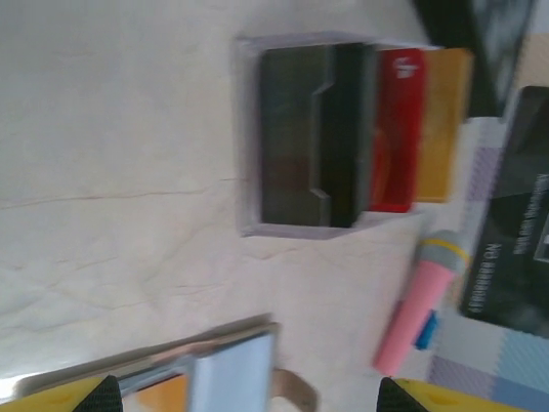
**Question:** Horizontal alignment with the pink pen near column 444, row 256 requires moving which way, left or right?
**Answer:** right

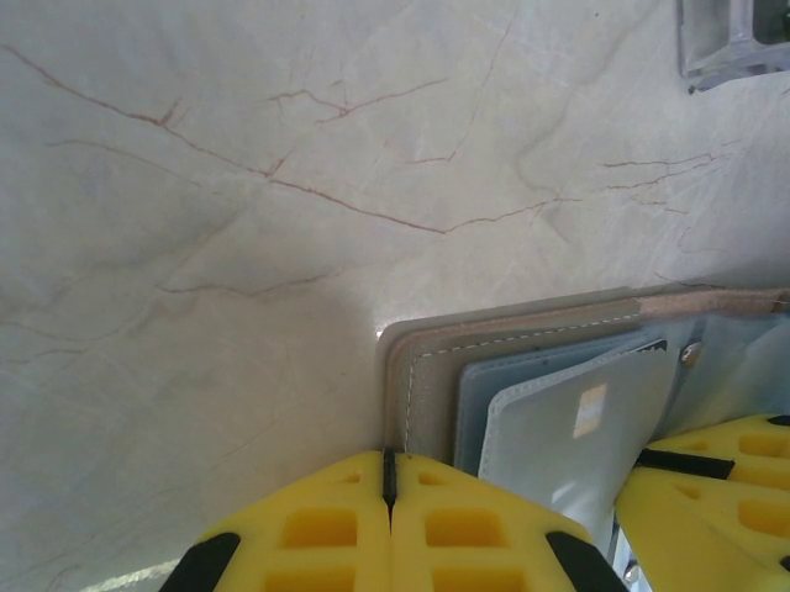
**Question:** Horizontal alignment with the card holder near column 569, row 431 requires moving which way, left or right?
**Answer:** right

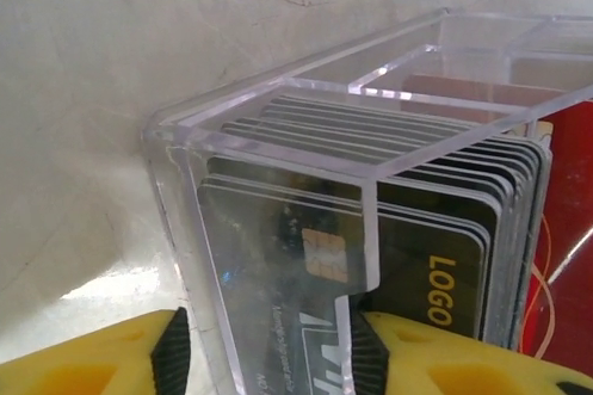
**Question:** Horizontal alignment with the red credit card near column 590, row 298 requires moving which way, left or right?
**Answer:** right

